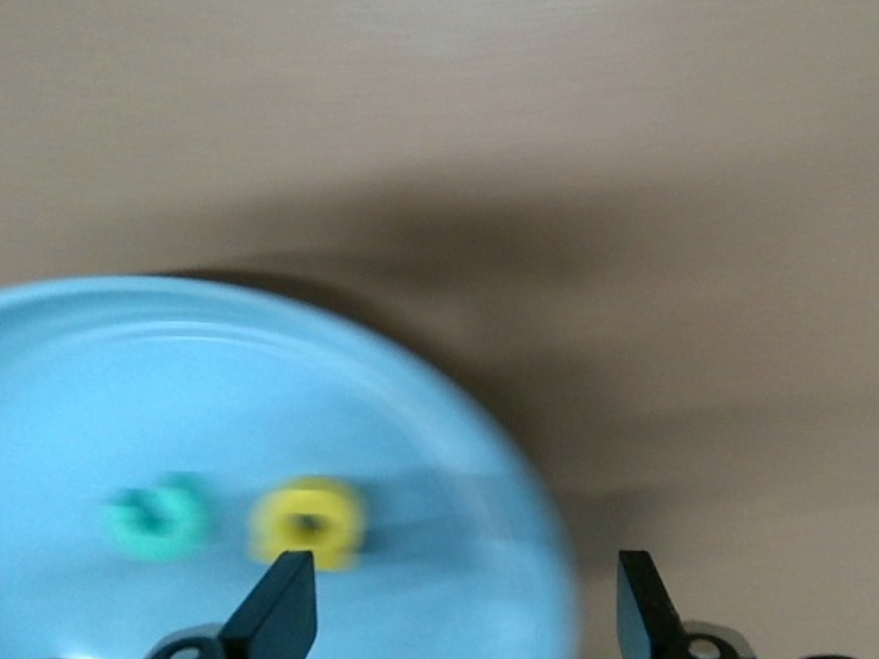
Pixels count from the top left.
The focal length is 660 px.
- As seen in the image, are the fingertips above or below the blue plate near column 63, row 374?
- below
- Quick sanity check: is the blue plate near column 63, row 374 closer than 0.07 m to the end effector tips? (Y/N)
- N
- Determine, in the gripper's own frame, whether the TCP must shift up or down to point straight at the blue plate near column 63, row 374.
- up
